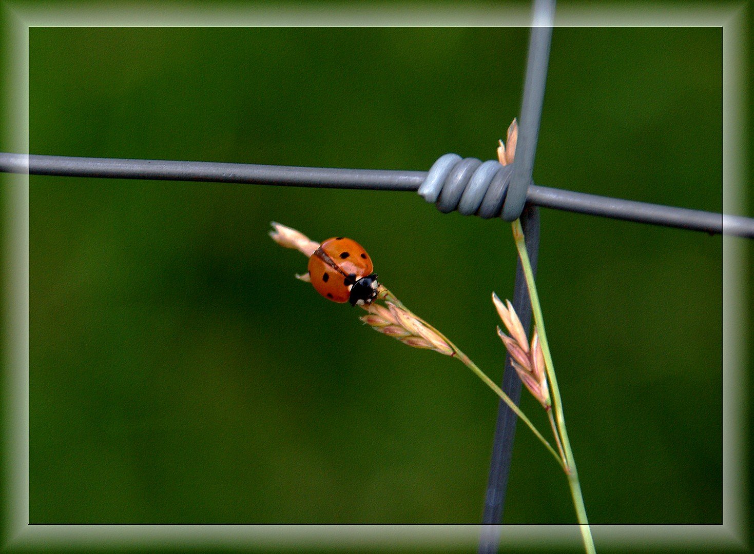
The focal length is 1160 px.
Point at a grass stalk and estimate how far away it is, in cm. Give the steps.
Location: (480, 375)
Edge pixels: (382, 285), (566, 469)
Size in the image = sqrt((566 - 382)^2 + (469 - 285)^2) = 260 px
Actual size ≈ 2.4 cm
Depth = focal length * actual size / size in the image = 1160 * 2.4 / 260 = 10.7 cm
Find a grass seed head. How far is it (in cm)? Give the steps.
Location: (524, 353)
Edge pixels: (494, 293), (548, 408)
Size in the image = sqrt((548 - 494)^2 + (408 - 293)^2) = 127 px
Actual size ≈ 1.2 cm
Depth = focal length * actual size / size in the image = 1160 * 1.2 / 127 = 11.0 cm
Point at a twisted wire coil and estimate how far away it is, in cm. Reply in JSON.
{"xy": [469, 186], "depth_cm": 10.9}
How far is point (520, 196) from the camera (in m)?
0.11
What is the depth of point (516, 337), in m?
0.11
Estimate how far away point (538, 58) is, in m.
0.10
